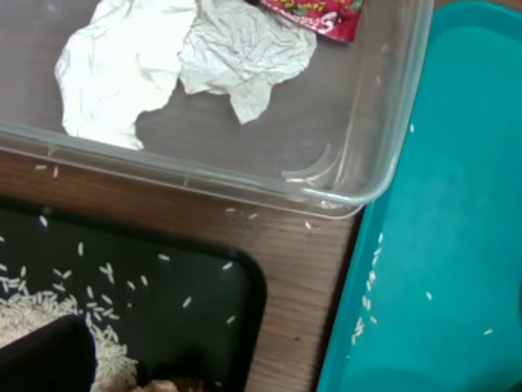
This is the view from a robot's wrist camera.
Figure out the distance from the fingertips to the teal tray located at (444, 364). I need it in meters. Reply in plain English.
Straight-line range from the fingertips to the teal tray located at (444, 364): 0.259 m.

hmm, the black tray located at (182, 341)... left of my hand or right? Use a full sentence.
In this image, the black tray located at (182, 341) sits on the gripper's left.

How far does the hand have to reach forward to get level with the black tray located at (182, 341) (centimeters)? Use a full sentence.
Along the gripper's pointing direction, the black tray located at (182, 341) lies ahead of the fingertips by 15.4 cm.

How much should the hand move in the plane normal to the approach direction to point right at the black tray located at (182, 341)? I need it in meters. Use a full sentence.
Aligning the claw with the black tray located at (182, 341) in the end effector's frame takes 0.090 m to the left and 0.156 m down.

